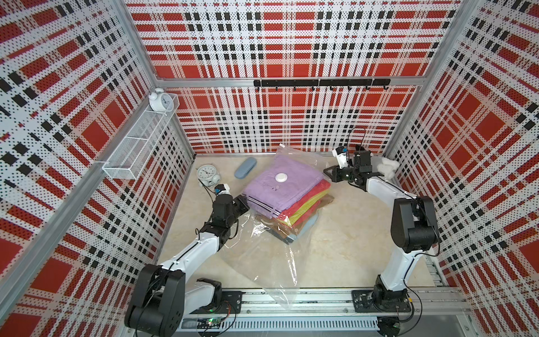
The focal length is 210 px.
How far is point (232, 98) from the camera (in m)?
1.002
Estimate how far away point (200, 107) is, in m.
1.039
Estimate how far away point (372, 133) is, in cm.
118.5
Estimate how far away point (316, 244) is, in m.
0.895
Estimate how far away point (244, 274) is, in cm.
79.8
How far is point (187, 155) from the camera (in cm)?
122.9
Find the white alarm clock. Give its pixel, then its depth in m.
(161, 101), 0.817 m
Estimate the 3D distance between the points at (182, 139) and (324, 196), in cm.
82.8
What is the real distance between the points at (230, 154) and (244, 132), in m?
0.191
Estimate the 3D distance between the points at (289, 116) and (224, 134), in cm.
39.5
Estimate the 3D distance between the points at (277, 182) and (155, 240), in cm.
60.6
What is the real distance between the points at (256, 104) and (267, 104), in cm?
5.5
